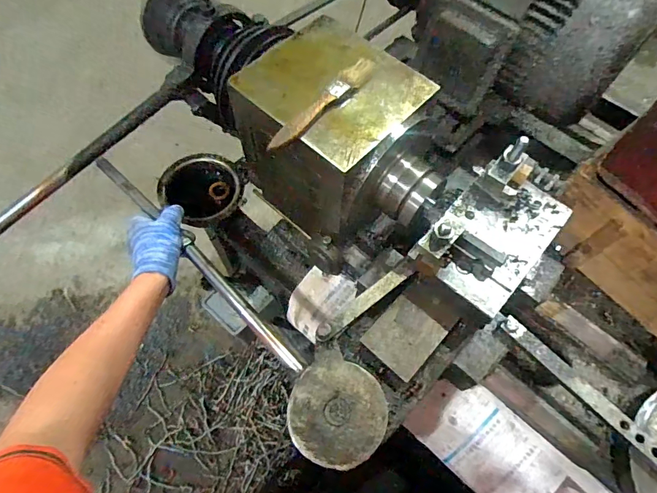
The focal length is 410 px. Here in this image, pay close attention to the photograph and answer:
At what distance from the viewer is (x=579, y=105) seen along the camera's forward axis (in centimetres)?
58.8

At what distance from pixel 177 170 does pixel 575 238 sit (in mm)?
633

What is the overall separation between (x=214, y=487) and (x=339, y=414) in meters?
0.942

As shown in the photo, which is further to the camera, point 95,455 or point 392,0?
point 95,455

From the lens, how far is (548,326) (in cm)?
53.7

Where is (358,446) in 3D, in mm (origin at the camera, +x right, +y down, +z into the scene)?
(29, 192, 397)

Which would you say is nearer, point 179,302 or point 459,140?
point 459,140

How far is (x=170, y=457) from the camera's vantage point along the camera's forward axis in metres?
1.183

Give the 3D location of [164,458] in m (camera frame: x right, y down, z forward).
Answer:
(-0.470, 0.609, 1.184)

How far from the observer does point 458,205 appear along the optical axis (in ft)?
1.617

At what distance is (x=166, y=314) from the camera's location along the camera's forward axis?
1.343 metres

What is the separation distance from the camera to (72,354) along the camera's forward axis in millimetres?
391

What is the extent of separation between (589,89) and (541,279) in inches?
10.99

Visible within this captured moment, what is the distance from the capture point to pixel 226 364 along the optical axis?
1.295 m

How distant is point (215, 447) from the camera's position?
117.5cm

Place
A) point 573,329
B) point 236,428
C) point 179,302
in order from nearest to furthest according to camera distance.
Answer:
1. point 573,329
2. point 236,428
3. point 179,302

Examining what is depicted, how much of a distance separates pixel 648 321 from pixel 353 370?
48.7 centimetres

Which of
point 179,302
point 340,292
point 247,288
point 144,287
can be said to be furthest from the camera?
point 179,302

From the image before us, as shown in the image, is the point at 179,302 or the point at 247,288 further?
the point at 179,302

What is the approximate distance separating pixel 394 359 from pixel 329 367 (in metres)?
0.071

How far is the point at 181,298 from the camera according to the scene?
4.496 ft

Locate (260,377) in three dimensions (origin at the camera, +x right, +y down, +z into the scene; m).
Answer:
(-0.202, 0.387, 1.219)

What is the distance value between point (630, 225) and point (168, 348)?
4.109 ft
